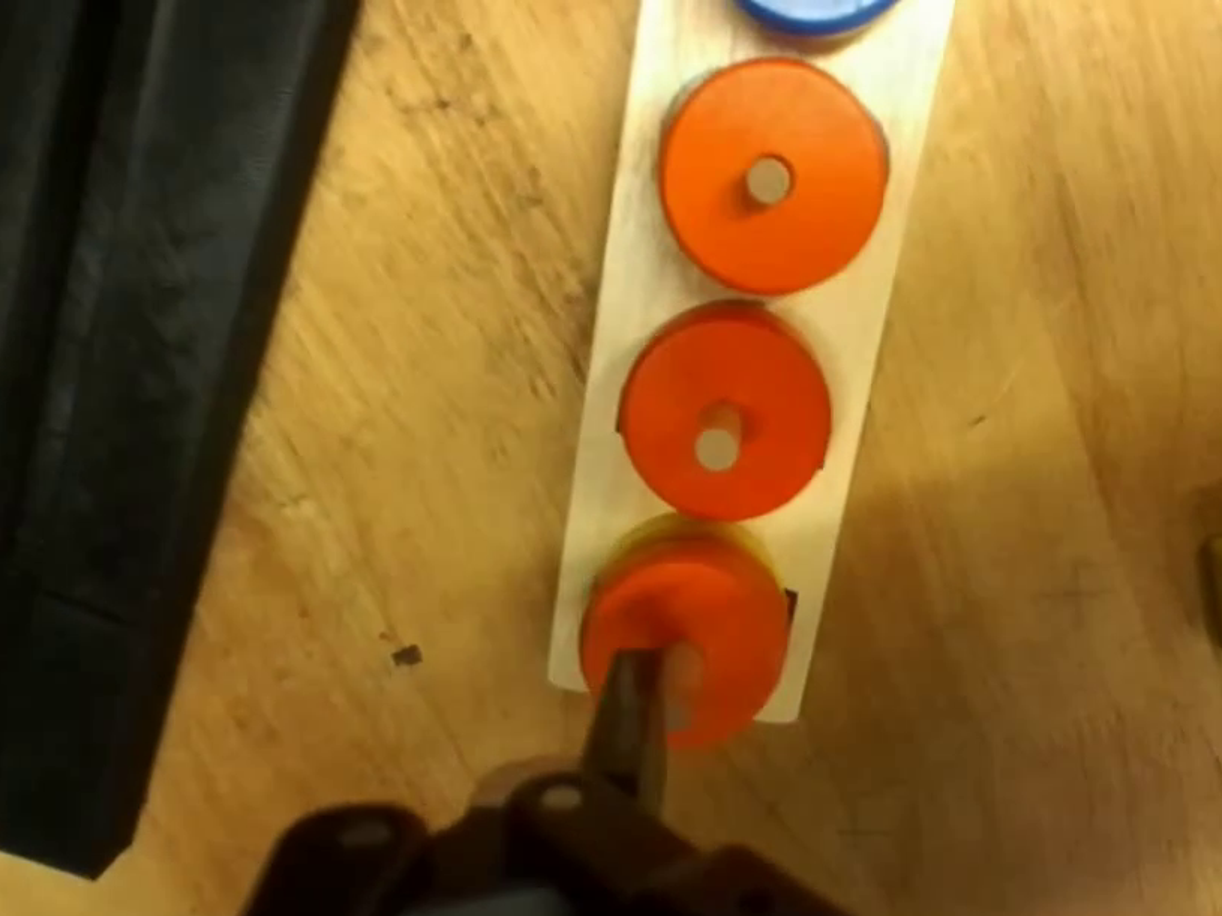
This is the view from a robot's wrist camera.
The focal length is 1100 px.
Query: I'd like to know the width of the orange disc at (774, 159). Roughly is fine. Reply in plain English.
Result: The orange disc at (774, 159): about 4 centimetres.
